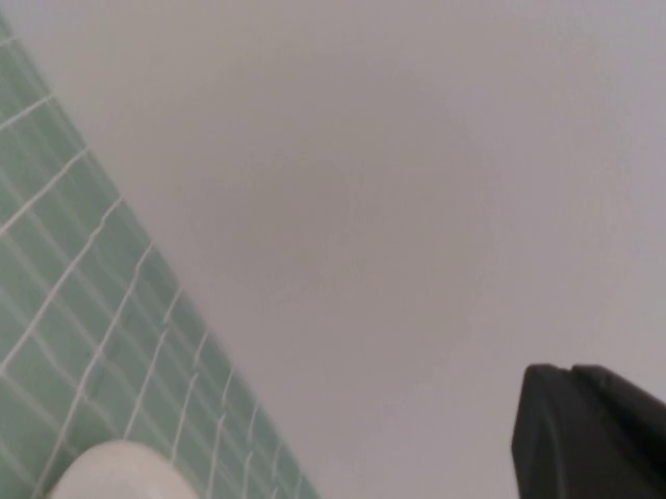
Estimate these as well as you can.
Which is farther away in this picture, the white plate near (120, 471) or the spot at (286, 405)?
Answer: the spot at (286, 405)
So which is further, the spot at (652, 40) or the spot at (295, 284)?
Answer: the spot at (295, 284)
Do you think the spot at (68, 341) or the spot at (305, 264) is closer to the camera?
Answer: the spot at (68, 341)
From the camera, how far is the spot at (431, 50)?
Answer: 57.9 centimetres
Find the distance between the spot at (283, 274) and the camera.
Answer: 68.7 centimetres
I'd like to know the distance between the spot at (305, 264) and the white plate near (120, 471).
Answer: 30.8 centimetres
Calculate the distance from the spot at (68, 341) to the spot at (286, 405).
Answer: 34.8 centimetres
